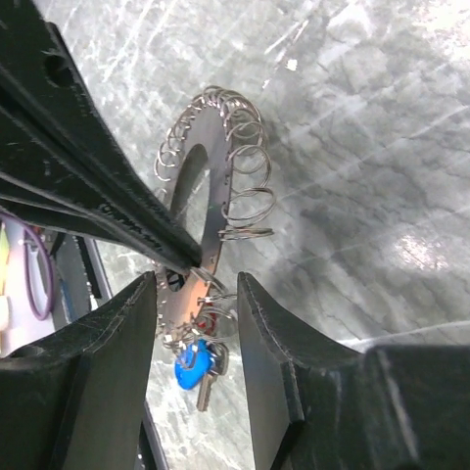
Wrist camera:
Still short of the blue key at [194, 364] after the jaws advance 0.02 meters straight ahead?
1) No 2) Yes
1
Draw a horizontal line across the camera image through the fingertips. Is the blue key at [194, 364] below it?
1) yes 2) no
1
